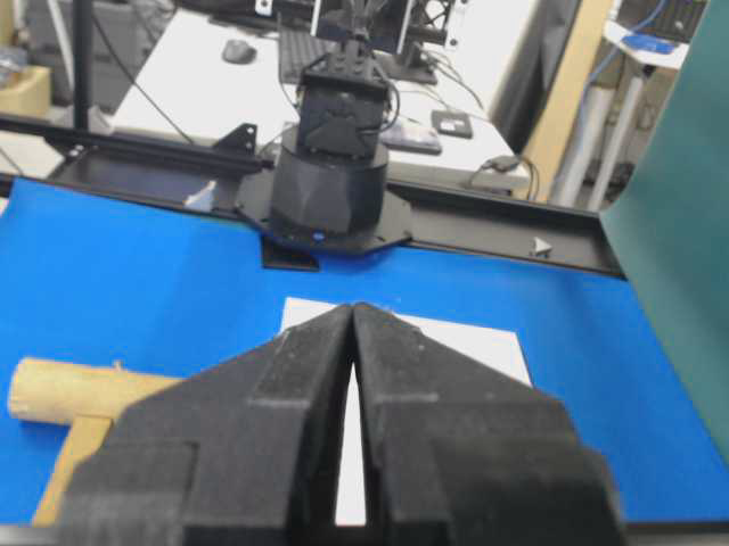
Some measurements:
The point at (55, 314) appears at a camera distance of 56.1 centimeters.
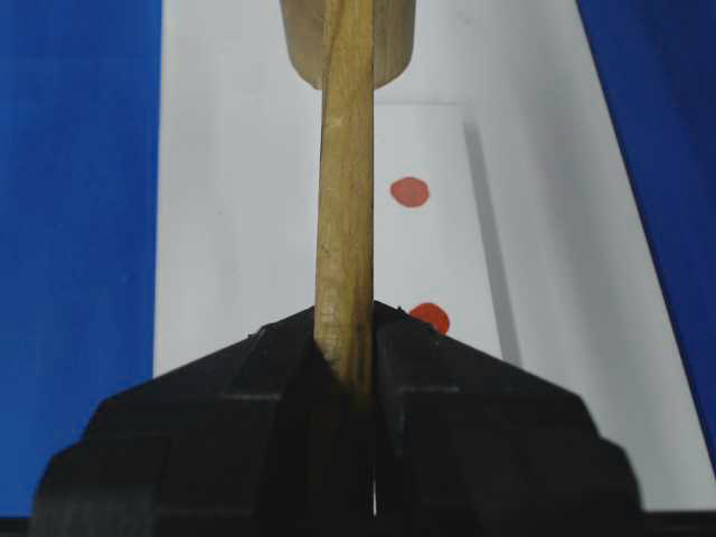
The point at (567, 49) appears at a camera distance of 38.9 centimeters.
